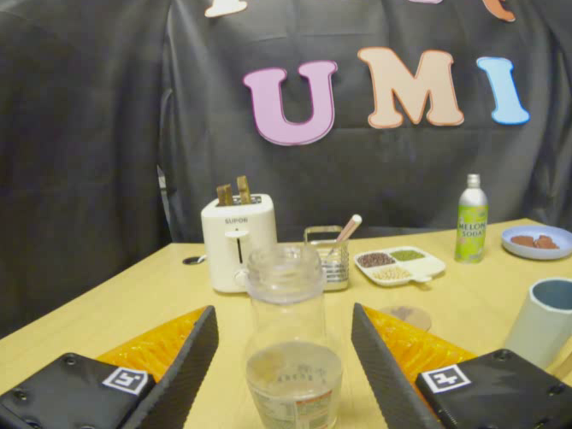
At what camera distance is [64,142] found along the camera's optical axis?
0.438 meters

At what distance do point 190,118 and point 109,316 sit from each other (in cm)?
73.4

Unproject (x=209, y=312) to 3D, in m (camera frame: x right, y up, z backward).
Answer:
(-0.040, -0.058, -0.134)

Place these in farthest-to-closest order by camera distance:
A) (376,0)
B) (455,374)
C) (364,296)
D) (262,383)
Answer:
(376,0)
(364,296)
(262,383)
(455,374)

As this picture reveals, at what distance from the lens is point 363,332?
4.69 inches

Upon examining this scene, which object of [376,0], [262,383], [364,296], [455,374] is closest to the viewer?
[455,374]

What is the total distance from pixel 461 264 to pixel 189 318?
0.496 metres

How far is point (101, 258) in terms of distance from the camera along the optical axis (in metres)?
0.532

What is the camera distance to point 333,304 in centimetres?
38.0

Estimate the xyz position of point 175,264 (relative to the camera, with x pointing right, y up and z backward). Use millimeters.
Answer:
(-238, -126, -566)

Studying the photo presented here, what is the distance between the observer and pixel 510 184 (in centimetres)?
73.0

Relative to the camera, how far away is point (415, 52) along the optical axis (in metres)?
0.712

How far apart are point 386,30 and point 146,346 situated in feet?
3.516

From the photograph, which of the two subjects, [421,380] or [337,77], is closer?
[421,380]

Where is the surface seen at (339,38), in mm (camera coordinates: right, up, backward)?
(171, 661, -738)

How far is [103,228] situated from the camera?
1.801ft

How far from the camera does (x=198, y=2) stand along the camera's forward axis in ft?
2.501

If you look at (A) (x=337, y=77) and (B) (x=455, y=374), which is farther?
(A) (x=337, y=77)

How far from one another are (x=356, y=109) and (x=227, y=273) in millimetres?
664

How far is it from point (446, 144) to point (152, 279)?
0.902 meters

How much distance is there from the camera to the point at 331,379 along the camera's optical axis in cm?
13.0

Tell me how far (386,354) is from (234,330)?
0.903ft
